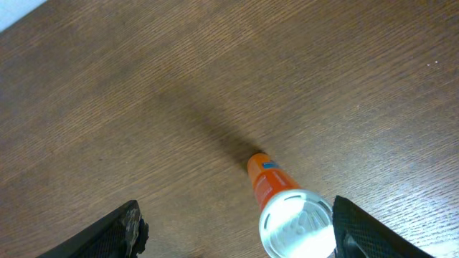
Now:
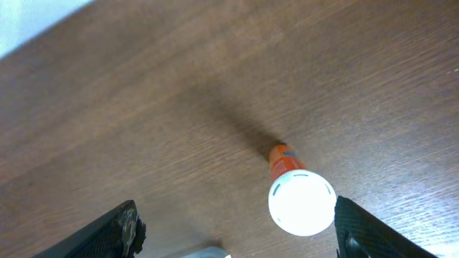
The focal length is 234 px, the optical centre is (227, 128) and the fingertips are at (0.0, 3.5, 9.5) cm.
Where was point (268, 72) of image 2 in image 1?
[241, 73]
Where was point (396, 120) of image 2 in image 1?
[379, 117]
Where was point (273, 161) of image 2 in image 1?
[254, 176]
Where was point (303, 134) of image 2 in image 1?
[282, 138]
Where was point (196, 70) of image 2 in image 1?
[163, 75]
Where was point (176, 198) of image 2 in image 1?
[151, 215]
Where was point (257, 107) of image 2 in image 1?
[232, 112]
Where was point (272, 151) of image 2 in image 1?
[250, 161]
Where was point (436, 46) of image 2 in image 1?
[414, 38]
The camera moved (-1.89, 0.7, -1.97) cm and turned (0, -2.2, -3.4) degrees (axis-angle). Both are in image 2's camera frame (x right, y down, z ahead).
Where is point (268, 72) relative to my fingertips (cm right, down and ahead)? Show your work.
In image 1: (241, 73)
Lens distortion: small
With the camera's turn undone = (241, 73) rotated by (0, 2.2, 3.4) degrees = (253, 74)
Parallax in x = 253 - 268 = -15 px
Pixels from centre = 253 - 227 = 26 px
Depth = (focal length * move right - pixels from centre * move ahead) / parallax = (234 * (-1.89) - 26 * (-1.97)) / (-15) = (-442.26 - (-51.22)) / (-15) = -391.04 / (-15) = 26.1 cm
Right of the camera = (x - centre x) * depth / focal length = (268 - 227) * 26.1 / 234 = 4.6 cm
Down from the camera = (y - centre y) * depth / focal length = (72 - 128) * 26.1 / 234 = -6.2 cm
Offset = (right, down, depth) - fingertips = (4.6, -6.2, 26.1) - (0.0, 3.5, 9.5) = (4.6, -9.7, 16.6) cm
Between the fingers? no
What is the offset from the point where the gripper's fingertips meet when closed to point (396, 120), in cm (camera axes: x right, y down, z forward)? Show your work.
In image 1: (379, 117)
Lens distortion: small
With the camera's turn undone = (379, 117) rotated by (0, 2.2, 3.4) degrees = (393, 126)
Parallax in y = 126 - 120 = 6 px, too small to triangulate
Depth ≈ 23.6 cm
Right of the camera ≈ 17.3 cm
Down from the camera ≈ -0.8 cm
Offset = (right, down, depth) - fingertips = (17.3, -0.8, 23.6) - (0.0, 3.5, 9.5) = (17.3, -4.3, 14.1) cm
Between the fingers? no
